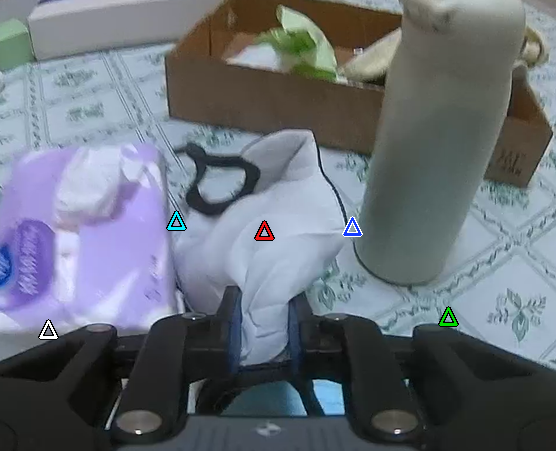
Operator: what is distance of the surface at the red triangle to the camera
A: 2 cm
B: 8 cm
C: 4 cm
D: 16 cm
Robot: D
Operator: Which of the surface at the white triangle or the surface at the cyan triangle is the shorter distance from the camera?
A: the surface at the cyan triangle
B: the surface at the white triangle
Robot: B
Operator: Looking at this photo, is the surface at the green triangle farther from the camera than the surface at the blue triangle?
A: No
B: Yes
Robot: A
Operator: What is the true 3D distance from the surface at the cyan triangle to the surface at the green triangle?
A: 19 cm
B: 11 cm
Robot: A
